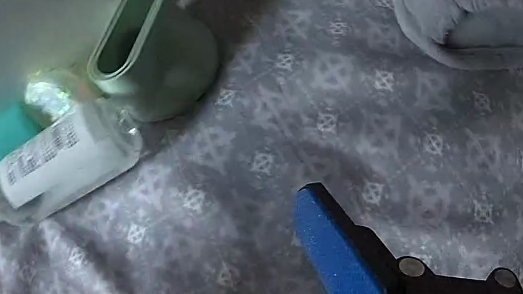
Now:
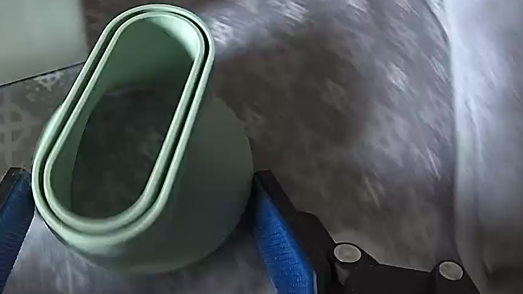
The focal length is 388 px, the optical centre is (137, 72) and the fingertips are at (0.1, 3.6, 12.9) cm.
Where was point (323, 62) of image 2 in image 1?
out of view
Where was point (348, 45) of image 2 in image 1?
out of view
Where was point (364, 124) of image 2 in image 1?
out of view
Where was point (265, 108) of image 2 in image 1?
[255, 9]
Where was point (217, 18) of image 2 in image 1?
out of view
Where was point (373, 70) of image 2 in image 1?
out of view
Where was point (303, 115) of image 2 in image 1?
[280, 5]
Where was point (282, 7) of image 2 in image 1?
out of view
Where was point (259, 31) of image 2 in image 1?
out of view
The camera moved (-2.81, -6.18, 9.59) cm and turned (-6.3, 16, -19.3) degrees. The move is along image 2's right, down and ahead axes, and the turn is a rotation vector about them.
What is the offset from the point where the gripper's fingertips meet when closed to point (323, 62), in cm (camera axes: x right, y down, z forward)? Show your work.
Same point in image 1: out of view, so can't triangulate
Depth by eye ≈ 15.2 cm
Right of the camera ≈ 8.0 cm
Down from the camera ≈ -0.4 cm
Offset = (right, down, depth) − fingertips = (8.0, -0.4, 15.2) − (0.1, 3.6, 12.9) = (7.9, -4.0, 2.3) cm
Between the fingers? no
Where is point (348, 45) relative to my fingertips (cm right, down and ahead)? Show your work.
Same point in image 1: out of view, so can't triangulate
Depth by eye ≈ 15.6 cm
Right of the camera ≈ 9.5 cm
Down from the camera ≈ -1.2 cm
Offset = (right, down, depth) − fingertips = (9.5, -1.2, 15.6) − (0.1, 3.6, 12.9) = (9.4, -4.8, 2.7) cm
Between the fingers? no
